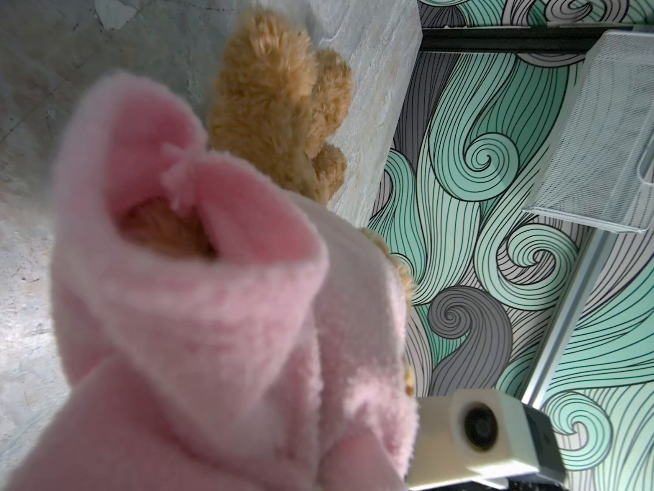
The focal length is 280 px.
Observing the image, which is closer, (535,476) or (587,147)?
(535,476)

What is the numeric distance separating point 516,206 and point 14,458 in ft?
2.553

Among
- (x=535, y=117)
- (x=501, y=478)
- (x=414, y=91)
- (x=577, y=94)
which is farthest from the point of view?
(x=414, y=91)

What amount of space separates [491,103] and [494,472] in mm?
686

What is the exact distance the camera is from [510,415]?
0.476 ft

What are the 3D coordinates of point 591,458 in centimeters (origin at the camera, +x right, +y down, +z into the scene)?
(51.2, 38.7, 57.9)

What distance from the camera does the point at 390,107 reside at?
1.866 feet

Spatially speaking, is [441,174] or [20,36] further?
[441,174]

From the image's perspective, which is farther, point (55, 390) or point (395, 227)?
point (395, 227)

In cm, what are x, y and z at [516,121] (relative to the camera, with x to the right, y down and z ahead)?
(38.9, -23.9, 62.5)

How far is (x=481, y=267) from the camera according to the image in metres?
0.654

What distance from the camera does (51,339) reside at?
0.152 metres

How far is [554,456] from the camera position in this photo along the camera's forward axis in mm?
144

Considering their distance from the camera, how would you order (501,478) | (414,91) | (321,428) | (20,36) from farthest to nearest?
1. (414,91)
2. (501,478)
3. (20,36)
4. (321,428)

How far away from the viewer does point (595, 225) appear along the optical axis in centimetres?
52.3

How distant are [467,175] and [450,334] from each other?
0.342 metres

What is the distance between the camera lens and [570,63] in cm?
59.0

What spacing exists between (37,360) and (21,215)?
0.080 metres

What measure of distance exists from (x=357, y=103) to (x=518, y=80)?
0.411m

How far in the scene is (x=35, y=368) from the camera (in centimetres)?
14.8

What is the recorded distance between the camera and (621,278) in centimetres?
56.2

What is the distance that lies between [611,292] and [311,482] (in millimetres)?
735

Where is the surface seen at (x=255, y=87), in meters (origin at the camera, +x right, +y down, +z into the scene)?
(-0.034, -0.068, 0.129)
